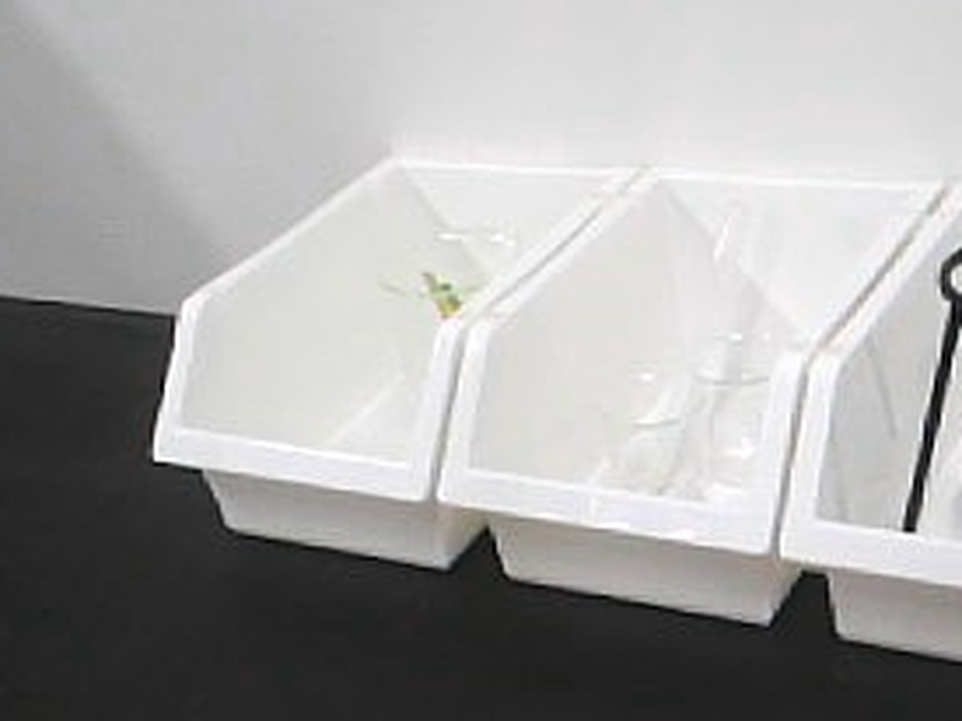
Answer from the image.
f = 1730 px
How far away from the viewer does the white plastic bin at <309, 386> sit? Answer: about 0.875 m
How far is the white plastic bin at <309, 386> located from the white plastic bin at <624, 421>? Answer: about 0.162 m
